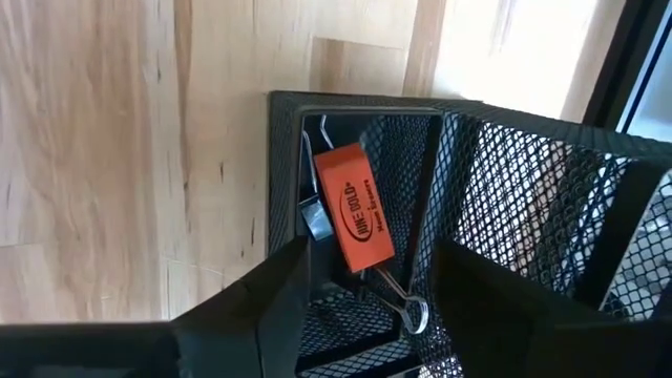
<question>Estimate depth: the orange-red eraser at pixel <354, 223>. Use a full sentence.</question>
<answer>The depth of the orange-red eraser at pixel <354, 223> is 141 mm.</answer>
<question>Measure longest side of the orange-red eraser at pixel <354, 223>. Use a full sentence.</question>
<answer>Lengthwise, the orange-red eraser at pixel <354, 223> comes in at around 52 mm.</answer>
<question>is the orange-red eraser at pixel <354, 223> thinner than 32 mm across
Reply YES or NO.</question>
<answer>YES</answer>
